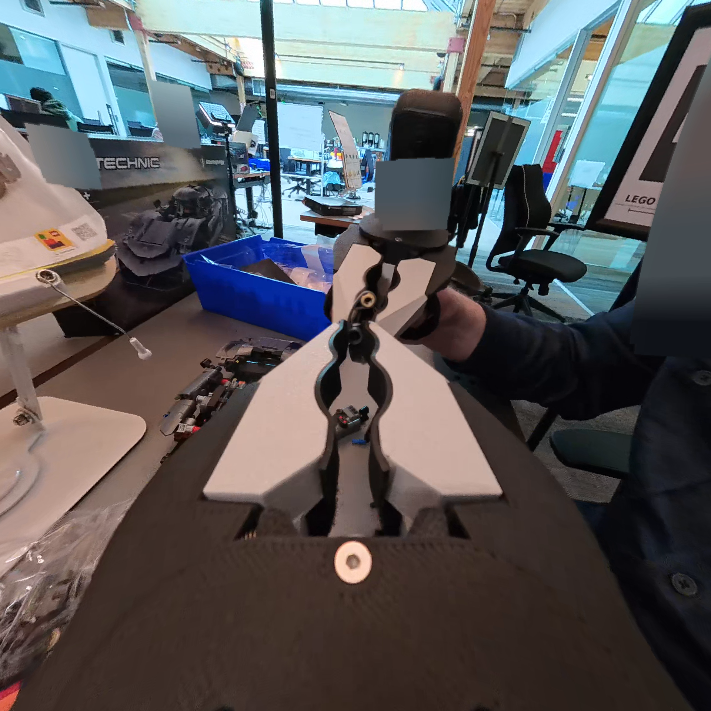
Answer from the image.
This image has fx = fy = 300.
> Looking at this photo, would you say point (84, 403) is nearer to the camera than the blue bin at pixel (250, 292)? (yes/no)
Yes.
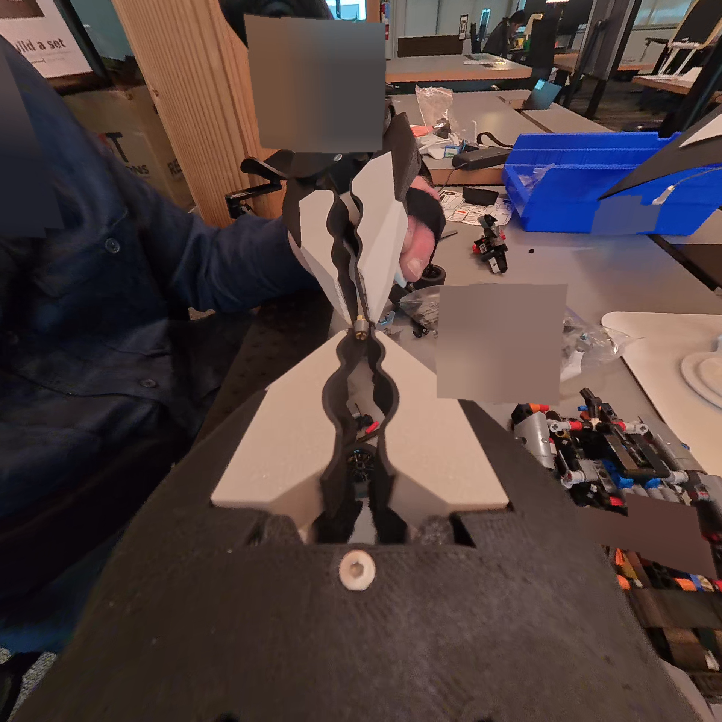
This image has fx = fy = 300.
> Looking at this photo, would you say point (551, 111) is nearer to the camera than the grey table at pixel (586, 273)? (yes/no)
No.
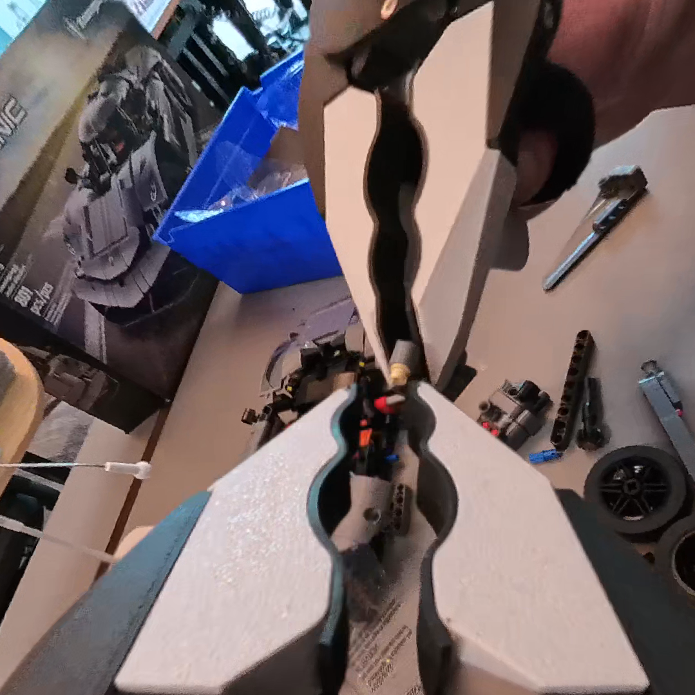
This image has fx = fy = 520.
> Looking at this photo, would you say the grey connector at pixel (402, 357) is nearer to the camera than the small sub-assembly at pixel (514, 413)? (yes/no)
Yes.
